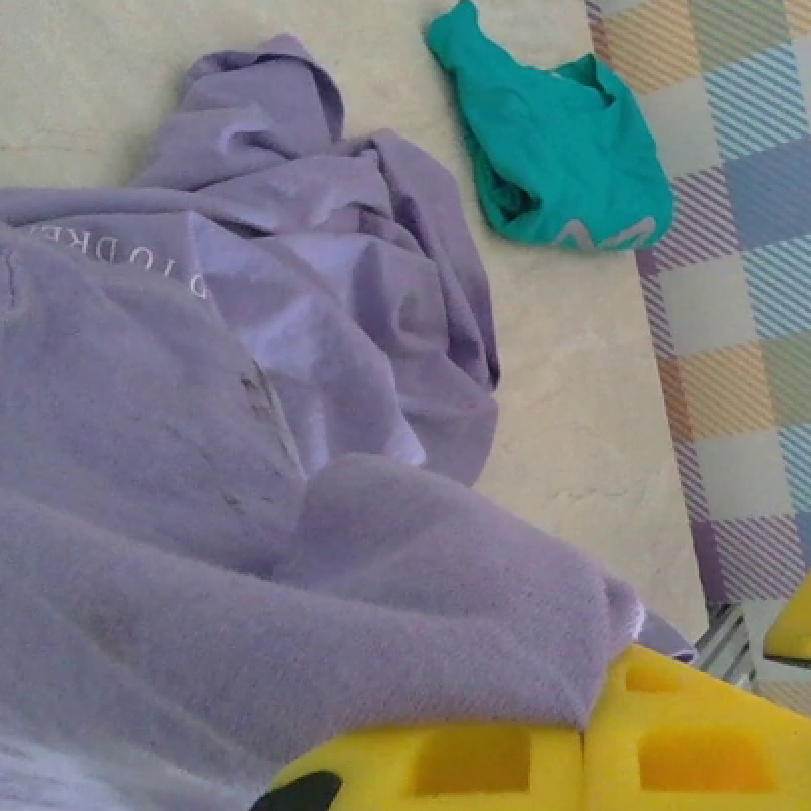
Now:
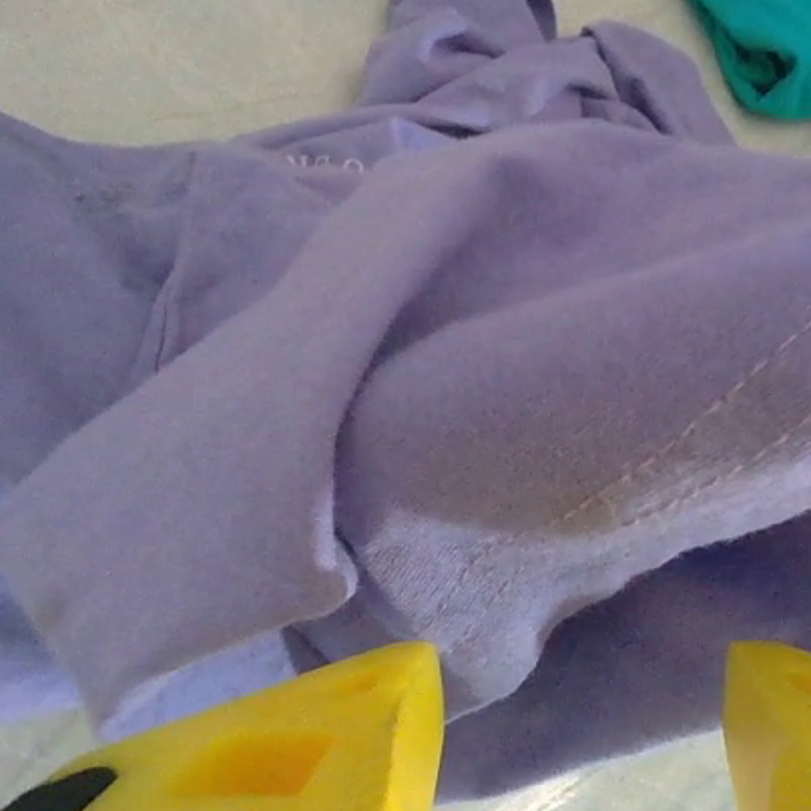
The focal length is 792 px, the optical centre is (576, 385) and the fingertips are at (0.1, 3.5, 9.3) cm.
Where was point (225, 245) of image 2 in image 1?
[32, 353]
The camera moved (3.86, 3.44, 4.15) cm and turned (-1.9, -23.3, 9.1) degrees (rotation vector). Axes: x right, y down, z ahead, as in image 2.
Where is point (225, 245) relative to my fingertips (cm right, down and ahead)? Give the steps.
Same point in image 1: (32, 353)
Lens distortion: small
Corrected for the turn = (32, 353) rotated by (1.9, 23.3, -9.1) degrees = (418, 383)
Shift in x = 418 - 225 = 193 px
Pixels from centre = 418 - 576 = -158 px
Depth = (focal length × move right - pixels from centre × move ahead) / shift = (792 × 3.86 - (-158) × 4.15) / 193 = (3057.12 - (-655.7)) / 193 = 3712.82 / 193 = 19.2 cm
Right of the camera = (x - centre x) × depth / focal length = (225 - 576) × 19.2 / 792 = -8.5 cm
Down from the camera = (y - centre y) × depth / focal length = (245 - 385) × 19.2 / 792 = -3.4 cm
Offset = (right, down, depth) - fingertips = (-8.5, -3.4, 19.2) - (0.1, 3.5, 9.3) = (-8.6, -6.9, 9.9) cm
Between the fingers? no
